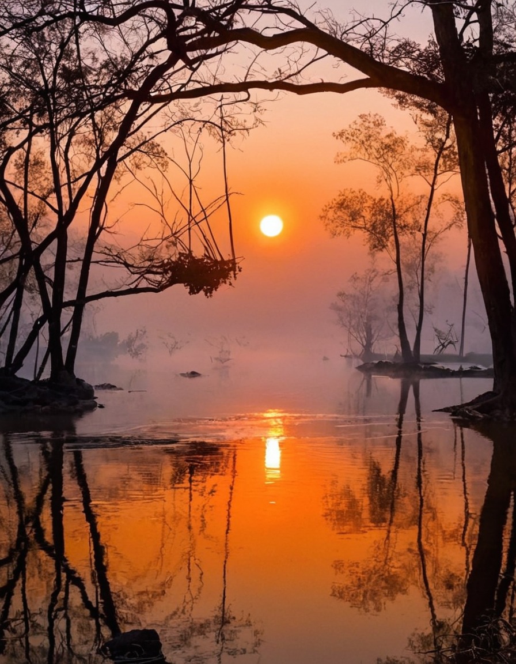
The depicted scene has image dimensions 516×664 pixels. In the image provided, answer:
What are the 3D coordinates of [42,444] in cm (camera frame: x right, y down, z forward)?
(-331, 173, 1330)

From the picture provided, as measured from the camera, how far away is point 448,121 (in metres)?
34.2

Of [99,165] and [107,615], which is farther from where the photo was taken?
[99,165]

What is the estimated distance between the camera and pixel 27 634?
4.41 m

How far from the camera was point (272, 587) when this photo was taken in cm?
539

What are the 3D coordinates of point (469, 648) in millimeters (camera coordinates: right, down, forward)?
(1025, 1536, 4203)

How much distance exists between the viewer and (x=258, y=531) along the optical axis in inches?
272

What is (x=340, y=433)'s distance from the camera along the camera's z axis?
600 inches

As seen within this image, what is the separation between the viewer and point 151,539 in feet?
21.6

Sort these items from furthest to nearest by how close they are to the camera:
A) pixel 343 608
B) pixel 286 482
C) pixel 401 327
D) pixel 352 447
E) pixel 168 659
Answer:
pixel 401 327, pixel 352 447, pixel 286 482, pixel 343 608, pixel 168 659

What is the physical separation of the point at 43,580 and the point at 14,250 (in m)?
42.2

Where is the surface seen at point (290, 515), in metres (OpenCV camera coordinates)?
(0.29, 1.62, 7.66)

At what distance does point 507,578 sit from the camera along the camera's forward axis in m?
5.49

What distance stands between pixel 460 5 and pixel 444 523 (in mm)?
8603

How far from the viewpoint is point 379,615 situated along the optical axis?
15.8 feet

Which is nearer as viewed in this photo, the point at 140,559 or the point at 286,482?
the point at 140,559

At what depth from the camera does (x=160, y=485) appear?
927 centimetres

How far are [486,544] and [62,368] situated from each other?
17415mm

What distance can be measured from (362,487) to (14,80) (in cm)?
1709

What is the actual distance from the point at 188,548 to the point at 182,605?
1334mm

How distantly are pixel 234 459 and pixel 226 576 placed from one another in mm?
6018

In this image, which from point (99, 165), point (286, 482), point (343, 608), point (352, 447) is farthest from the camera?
point (99, 165)

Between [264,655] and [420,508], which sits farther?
[420,508]
